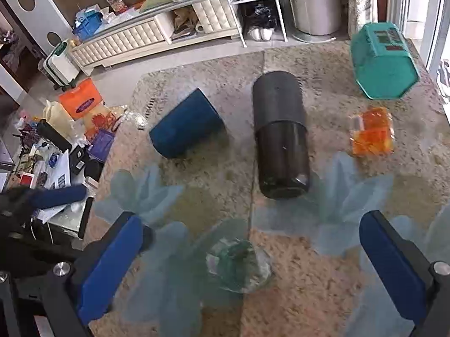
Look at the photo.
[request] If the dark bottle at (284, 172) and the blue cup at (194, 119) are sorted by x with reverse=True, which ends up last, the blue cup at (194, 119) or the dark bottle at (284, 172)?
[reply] the blue cup
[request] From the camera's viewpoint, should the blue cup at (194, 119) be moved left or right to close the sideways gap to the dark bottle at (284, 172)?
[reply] right
